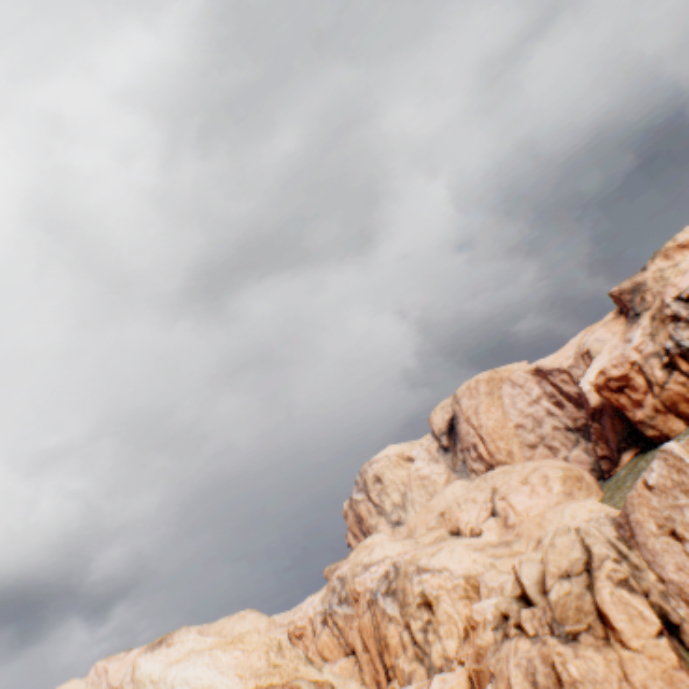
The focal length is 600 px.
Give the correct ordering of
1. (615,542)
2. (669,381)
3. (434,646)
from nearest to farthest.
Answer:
(615,542) → (434,646) → (669,381)

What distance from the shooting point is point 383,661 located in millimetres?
79885

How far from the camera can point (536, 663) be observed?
32.7m

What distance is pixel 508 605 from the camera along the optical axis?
37.2m

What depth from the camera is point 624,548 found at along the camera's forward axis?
33066 mm

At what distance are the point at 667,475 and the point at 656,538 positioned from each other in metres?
3.07

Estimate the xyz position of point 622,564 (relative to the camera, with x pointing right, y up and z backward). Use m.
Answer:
(13.00, -10.08, -31.81)

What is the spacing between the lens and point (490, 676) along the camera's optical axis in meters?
37.3

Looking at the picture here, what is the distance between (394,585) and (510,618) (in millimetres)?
48735

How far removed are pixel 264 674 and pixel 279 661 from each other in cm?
196

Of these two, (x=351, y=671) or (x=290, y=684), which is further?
(x=351, y=671)

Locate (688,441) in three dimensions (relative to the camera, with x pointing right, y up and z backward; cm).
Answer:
(1766, -461, -3411)

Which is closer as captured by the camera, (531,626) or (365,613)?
(531,626)

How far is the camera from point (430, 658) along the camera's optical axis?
7516 centimetres

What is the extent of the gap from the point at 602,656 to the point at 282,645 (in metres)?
43.3

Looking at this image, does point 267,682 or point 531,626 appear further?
point 267,682

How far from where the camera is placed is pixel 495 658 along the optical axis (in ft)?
119

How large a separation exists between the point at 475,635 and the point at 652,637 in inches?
1412

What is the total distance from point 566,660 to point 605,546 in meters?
5.59

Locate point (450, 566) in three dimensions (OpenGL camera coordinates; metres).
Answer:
(12.05, -25.62, -77.88)

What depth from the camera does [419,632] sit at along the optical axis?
250 feet

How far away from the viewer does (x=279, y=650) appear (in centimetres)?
6556

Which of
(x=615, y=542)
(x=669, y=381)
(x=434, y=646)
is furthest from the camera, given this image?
(x=669, y=381)
